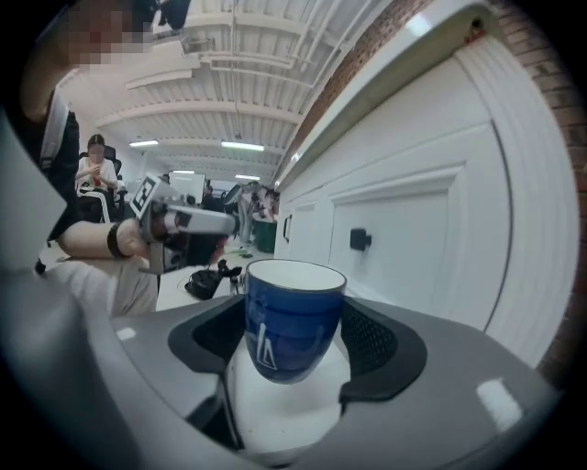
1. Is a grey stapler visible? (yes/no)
no
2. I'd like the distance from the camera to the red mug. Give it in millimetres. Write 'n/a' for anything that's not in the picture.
n/a
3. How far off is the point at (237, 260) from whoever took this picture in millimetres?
I'd estimate 1827 millimetres.
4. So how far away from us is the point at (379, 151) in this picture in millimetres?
It's roughly 156 millimetres from the lens.
